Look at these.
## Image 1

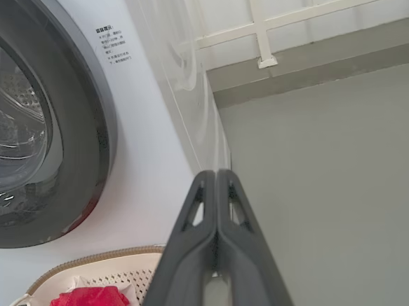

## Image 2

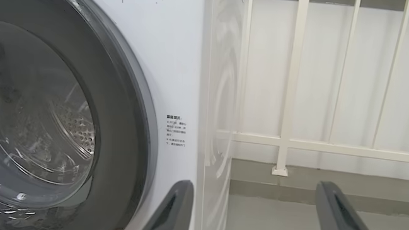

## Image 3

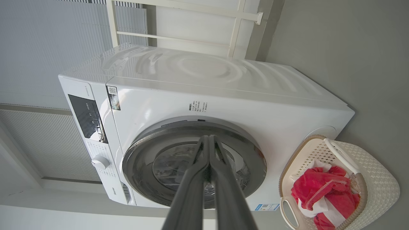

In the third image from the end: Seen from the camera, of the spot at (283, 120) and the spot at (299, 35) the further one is the spot at (299, 35).
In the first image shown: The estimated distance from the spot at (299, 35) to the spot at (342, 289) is 44 in.
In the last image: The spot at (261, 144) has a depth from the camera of 20 in.
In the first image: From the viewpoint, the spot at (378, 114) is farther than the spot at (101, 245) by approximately 15 in.
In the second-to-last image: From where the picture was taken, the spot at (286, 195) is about 51 in away.
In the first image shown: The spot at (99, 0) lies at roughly 16 in from the camera.
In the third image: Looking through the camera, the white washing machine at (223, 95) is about 17 in away.
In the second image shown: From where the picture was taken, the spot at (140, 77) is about 18 in away.
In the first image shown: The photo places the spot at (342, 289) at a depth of 24 in.
